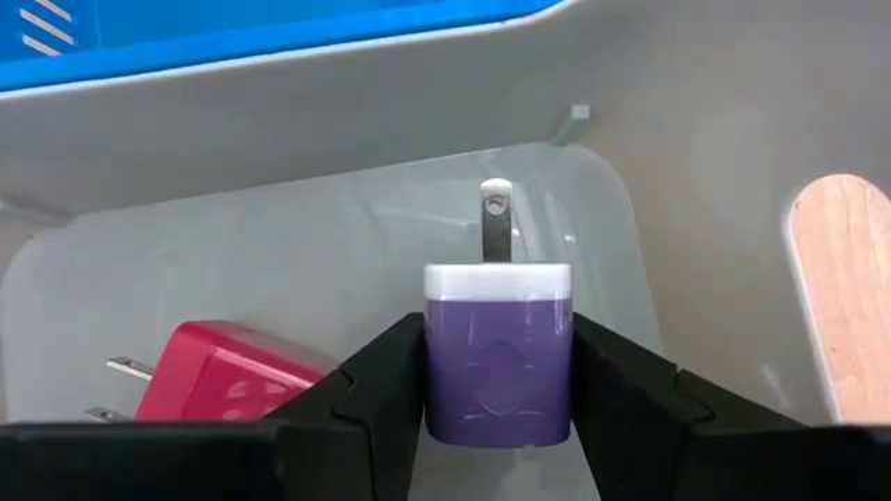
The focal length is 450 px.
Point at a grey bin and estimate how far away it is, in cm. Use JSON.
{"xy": [348, 251], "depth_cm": 12.3}
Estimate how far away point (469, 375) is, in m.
0.08
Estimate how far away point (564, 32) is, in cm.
8.0
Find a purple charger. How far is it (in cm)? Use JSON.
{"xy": [497, 352], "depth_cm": 8.3}
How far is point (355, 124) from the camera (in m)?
0.10
